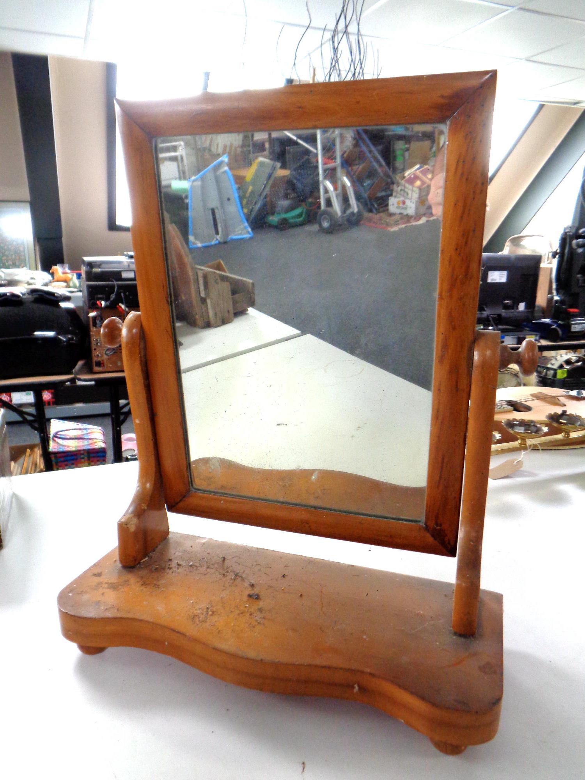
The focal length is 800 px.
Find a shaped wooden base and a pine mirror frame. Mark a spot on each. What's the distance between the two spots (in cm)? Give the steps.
Shaped wooden base: at (302, 630), depth ≈ 79.1 cm
Pine mirror frame: at (451, 301), depth ≈ 75.1 cm
Difference across the image ≈ 35.0 cm
Depth difference = 79.1 - 75.1 = 4.0 cm
Distance = √(difference across the image² + depth difference²) = √(35.0² + 4.0²) = 35.2 cm
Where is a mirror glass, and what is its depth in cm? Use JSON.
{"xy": [308, 312], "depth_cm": 83.8}
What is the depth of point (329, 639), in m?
0.780
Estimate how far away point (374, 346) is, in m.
0.825
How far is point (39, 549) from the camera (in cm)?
103.2
